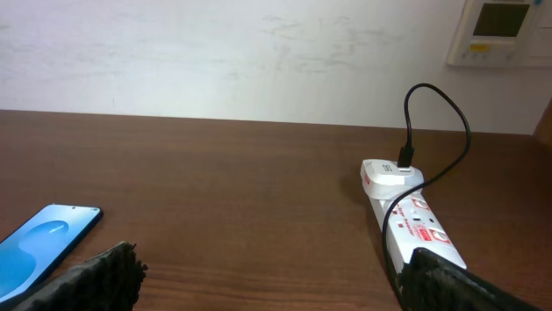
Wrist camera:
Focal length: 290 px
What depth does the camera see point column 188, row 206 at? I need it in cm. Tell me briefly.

From where the picture was taken, point column 188, row 206 is about 37.5 cm away.

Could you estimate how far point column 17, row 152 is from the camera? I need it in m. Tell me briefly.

Relative to the camera, point column 17, row 152 sits at a depth of 0.473 m.

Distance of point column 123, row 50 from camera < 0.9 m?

yes

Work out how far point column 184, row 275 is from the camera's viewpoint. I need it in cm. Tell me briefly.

Seen from the camera, point column 184, row 275 lies at a depth of 28.3 cm.

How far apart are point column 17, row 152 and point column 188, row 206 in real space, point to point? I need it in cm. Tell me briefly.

Point column 188, row 206 lies at a distance from point column 17, row 152 of about 34.3 cm.

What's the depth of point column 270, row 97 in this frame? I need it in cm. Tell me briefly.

Seen from the camera, point column 270, row 97 lies at a depth of 60.7 cm.

